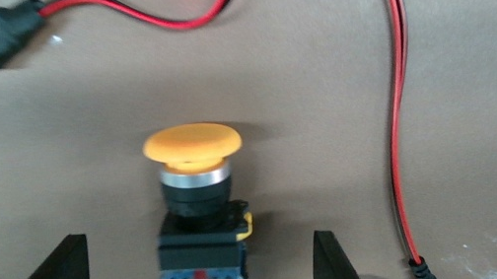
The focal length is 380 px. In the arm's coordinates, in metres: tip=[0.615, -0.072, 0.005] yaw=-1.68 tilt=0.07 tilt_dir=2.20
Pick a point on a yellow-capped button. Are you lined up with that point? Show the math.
Yellow-capped button: at (194, 226)
Spot straight below the gripper: (202, 241)
Offset right in the image ≈ -0.002 m
Offset up in the image ≈ 0.011 m
Image right, in the arm's axes = (cos(yaw), sin(yaw)) = (cos(-1.68), sin(-1.68)) = (-0.109, -0.994)
Image up, in the arm's axes = (-sin(yaw), cos(yaw)) = (0.994, -0.109)
Move = offset right × image right + offset up × image up = -0.002 × (-0.109, -0.994) + 0.011 × (0.994, -0.109) = (0.011, 0.001) m
New position = tip + move = (0.615, -0.072) + (0.011, 0.001) = (0.626, -0.071) m
Distance to move = √(0.011² + 0.001²) = 0.011 m
Lined up (within 0.02 m)? 0.011 < 0.02, so yes
